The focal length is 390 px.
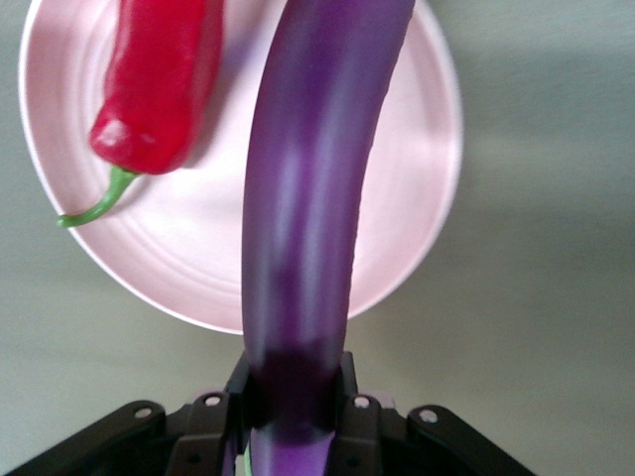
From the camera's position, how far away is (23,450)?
340 mm

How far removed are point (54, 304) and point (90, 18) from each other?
0.188 metres

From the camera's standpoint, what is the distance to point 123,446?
0.322 feet

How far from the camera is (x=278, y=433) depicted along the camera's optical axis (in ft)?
0.412

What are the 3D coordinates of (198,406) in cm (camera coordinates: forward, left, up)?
(11.6, 3.7, -5.0)

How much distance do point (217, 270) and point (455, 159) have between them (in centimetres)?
14.2

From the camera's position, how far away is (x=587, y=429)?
0.869 ft

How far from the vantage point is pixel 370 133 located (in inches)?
4.19

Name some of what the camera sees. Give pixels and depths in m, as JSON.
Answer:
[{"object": "eggplant", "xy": [308, 198], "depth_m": 0.102}, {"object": "pink plate", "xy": [416, 169], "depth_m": 0.185}]

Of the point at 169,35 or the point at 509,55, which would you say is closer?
the point at 169,35

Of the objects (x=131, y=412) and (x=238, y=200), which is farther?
(x=238, y=200)

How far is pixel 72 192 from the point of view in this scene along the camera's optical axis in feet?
0.640

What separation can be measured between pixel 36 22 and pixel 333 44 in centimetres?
13.9

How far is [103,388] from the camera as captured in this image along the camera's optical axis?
0.962ft

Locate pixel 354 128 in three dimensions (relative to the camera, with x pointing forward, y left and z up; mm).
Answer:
(101, -9, 30)

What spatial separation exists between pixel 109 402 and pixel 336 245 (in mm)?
285

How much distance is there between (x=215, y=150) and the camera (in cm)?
19.3
